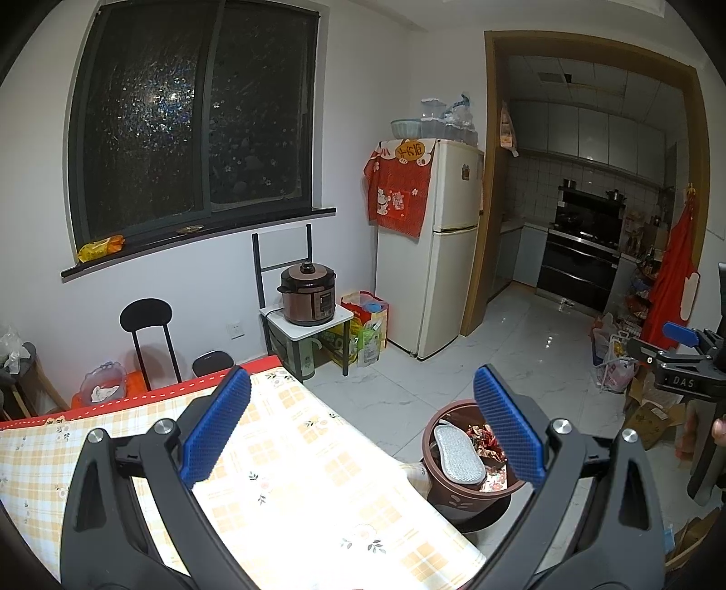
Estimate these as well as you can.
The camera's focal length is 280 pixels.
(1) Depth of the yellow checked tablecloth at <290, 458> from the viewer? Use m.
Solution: 0.41
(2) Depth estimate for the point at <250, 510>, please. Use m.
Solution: 0.31
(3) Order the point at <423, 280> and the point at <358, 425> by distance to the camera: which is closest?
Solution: point at <358, 425>
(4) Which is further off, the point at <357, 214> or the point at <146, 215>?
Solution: point at <357, 214>
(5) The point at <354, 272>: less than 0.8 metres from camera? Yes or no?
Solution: No
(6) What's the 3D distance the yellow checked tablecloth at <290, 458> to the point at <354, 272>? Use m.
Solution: 1.60
